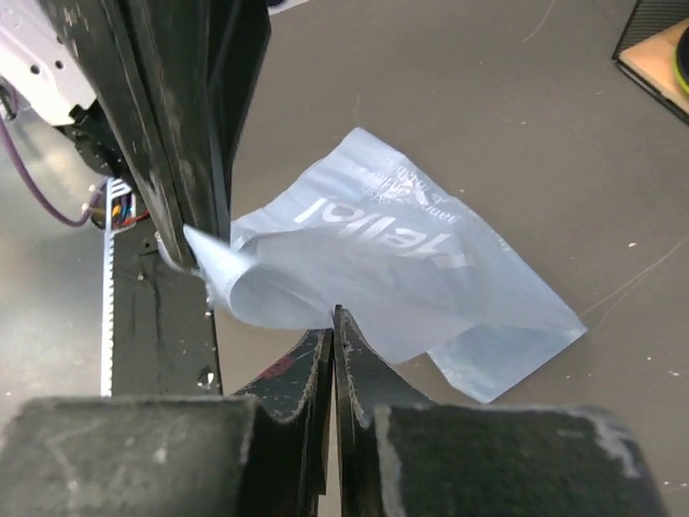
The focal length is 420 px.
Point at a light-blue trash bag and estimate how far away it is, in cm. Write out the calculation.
Location: (364, 236)
Endpoints: (274, 200), (508, 389)
Size in pixels = sqrt((508 - 274)^2 + (389 - 200)^2) = 301 px
True size ≈ 30.6 cm
Depth = focal length * true size / size in pixels = 420 * 30.6 / 301 = 42.7 cm
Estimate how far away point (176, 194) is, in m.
0.093
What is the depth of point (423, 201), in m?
0.431
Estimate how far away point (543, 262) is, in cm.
38.6
